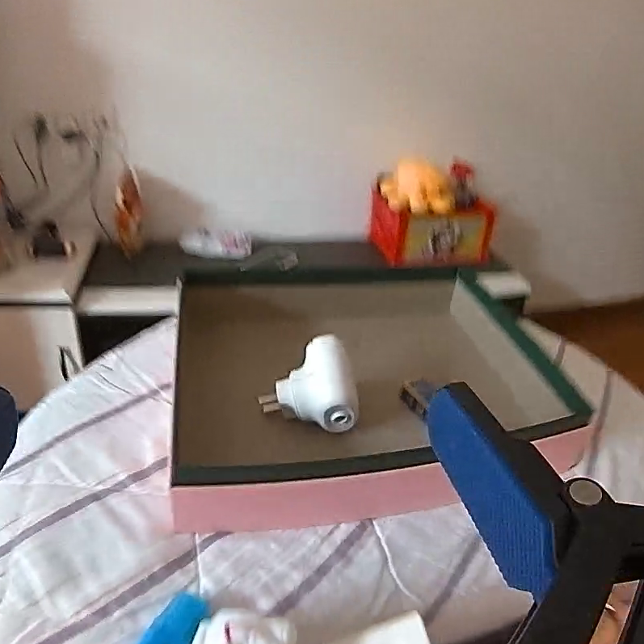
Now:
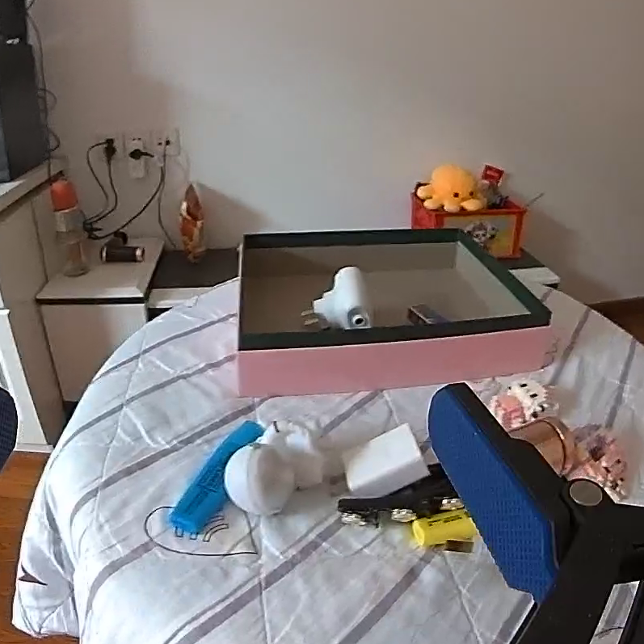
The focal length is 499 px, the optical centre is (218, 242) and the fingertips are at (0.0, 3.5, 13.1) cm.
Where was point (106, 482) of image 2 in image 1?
out of view
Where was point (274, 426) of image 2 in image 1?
[225, 629]
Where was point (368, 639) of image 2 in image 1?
out of view
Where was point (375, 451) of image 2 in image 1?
out of view
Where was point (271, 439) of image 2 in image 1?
out of view
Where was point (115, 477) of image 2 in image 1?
out of view
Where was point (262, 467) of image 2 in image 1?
out of view
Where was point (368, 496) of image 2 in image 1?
out of view
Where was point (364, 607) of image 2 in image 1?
out of view
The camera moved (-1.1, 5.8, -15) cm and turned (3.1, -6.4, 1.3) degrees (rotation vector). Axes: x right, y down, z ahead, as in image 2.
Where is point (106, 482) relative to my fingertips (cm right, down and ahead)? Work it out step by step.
In image 1: out of view, so can't triangulate
Depth by eye ≈ 30.6 cm
Right of the camera ≈ -7.6 cm
Down from the camera ≈ 16.4 cm
From the fingertips = (right, down, depth) − fingertips = (-7.6, 16.4, 30.6) − (0.0, 3.5, 13.1) = (-7.6, 12.9, 17.5) cm
Between the fingers? no
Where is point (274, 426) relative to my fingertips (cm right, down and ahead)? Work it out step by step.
In image 1: (225, 629)
Lens distortion: too large to triangulate
Depth by eye ≈ 30.8 cm
Right of the camera ≈ 3.6 cm
Down from the camera ≈ 12.0 cm
From the fingertips = (right, down, depth) − fingertips = (3.6, 12.0, 30.8) − (0.0, 3.5, 13.1) = (3.6, 8.5, 17.7) cm
Between the fingers? no
